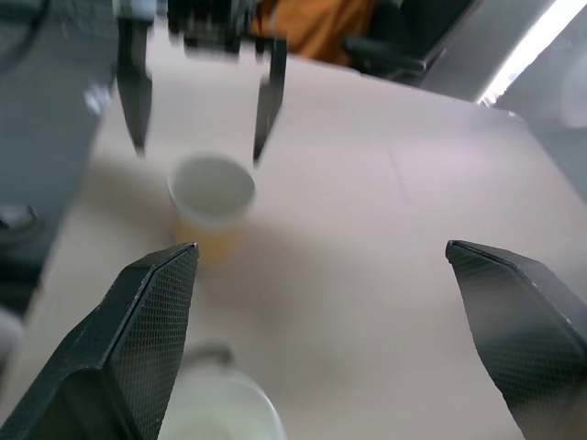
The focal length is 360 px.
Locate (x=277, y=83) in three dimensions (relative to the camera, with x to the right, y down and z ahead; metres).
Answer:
(-0.007, -0.085, 0.224)

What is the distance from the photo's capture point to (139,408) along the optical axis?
0.06 metres

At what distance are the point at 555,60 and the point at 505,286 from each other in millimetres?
1098

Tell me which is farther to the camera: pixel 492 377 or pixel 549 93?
pixel 549 93

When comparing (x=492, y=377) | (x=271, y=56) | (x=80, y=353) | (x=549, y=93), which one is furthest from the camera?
(x=549, y=93)

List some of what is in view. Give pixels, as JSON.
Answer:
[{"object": "loose cup", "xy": [214, 198]}]

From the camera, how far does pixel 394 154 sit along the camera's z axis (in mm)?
564

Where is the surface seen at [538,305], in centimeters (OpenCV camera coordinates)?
(4.7, 1.6, 6.7)

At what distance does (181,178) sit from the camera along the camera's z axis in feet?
1.00

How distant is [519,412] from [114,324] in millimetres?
79

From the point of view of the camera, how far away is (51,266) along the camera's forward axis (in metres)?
0.31

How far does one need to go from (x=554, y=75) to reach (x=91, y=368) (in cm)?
113.3

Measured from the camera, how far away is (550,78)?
34.73 inches

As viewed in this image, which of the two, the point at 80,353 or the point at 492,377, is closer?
the point at 80,353

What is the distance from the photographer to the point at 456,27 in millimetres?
956

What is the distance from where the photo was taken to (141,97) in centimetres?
22.0

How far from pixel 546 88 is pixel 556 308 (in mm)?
1063

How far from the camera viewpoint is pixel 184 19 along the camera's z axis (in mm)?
218
